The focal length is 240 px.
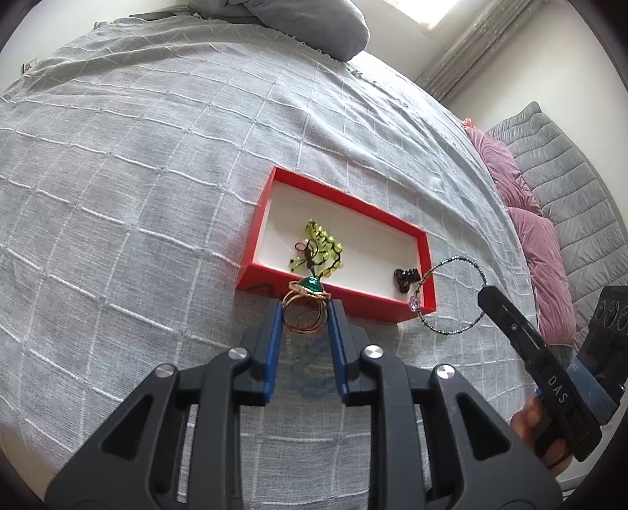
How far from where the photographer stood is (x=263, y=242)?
0.581ft

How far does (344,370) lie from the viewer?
0.07 metres

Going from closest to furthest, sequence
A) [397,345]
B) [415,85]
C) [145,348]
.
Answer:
1. [145,348]
2. [397,345]
3. [415,85]

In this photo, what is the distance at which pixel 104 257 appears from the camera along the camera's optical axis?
0.15 m

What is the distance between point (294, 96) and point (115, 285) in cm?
39.2

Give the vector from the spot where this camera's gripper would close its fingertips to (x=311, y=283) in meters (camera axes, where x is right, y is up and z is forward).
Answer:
(0.005, 0.015, 0.001)

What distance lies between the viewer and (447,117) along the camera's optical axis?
3.515 feet

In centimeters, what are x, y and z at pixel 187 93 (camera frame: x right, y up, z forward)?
(-16.8, 22.2, 26.8)

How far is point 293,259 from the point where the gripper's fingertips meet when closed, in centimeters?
5.9

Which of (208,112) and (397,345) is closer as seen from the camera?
(397,345)

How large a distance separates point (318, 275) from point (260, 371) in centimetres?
12.0

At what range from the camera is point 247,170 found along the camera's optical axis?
252 mm

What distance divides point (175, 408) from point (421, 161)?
570 millimetres

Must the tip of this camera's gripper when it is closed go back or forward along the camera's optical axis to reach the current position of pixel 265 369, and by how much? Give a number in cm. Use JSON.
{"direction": "back", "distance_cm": 5.8}

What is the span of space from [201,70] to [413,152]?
0.46 m

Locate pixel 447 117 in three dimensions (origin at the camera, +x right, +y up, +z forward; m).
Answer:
(0.823, 0.741, 1.062)

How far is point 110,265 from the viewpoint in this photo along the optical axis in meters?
0.15

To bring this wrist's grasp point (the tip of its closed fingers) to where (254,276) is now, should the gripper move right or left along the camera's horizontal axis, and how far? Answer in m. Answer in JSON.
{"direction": "left", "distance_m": 0.033}

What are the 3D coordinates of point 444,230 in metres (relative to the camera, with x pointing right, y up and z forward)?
(0.256, 0.029, 0.385)

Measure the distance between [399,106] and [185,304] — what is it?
763 millimetres

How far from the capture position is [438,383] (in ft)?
0.19

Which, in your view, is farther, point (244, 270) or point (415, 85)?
point (415, 85)

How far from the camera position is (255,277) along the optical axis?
0.17 m

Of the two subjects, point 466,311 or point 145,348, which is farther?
point 466,311

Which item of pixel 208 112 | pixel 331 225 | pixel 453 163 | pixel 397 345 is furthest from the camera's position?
pixel 453 163

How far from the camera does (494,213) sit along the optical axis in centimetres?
62.1

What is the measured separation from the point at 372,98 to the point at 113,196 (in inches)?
25.26
